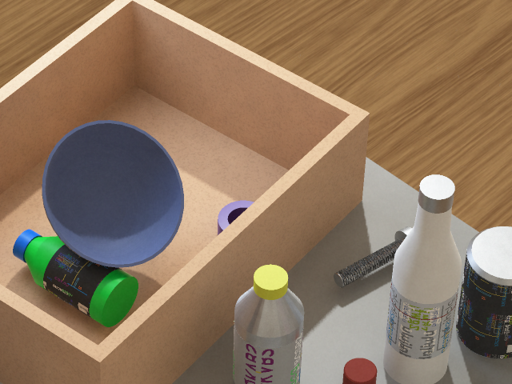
I'd like the distance from the camera to the bolt seen at (370, 261). 6.3 ft.
I'd like the distance from the camera to the bowl seen at (113, 194). 6.3 ft.
I'd like the distance from the camera to the bottle seen at (78, 278). 6.1 ft.
I'd like the distance from the camera to pixel (176, 134). 6.8 ft.
I'd like the distance from the camera to pixel (120, 12). 6.7 ft.
I'd like the distance from the camera to pixel (475, 3). 11.3 ft.
